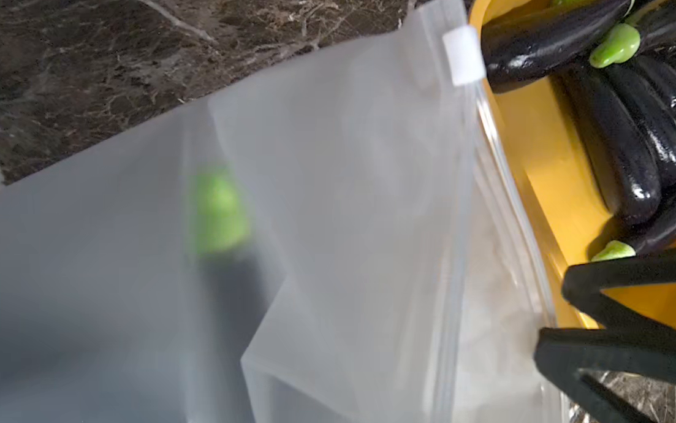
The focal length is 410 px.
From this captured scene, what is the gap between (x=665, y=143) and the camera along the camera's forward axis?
29.0cm

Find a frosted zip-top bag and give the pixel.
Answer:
(99, 338)

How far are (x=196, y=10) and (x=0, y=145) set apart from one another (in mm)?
108

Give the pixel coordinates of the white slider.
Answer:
[461,55]

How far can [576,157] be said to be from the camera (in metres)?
0.315

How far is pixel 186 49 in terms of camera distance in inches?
9.58

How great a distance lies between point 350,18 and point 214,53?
87 mm

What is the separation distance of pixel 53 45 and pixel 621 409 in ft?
0.910

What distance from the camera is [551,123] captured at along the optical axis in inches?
12.23

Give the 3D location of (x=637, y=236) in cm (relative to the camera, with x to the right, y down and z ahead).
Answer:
(24.5, 1.9, 29.6)

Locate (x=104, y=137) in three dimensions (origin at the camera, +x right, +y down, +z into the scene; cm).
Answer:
(-10.9, -3.4, 22.8)

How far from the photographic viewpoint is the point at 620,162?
0.278m

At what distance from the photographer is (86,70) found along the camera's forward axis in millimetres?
229

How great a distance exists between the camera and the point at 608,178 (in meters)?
0.290

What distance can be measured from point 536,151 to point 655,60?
14.0cm

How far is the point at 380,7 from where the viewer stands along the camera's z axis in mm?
281
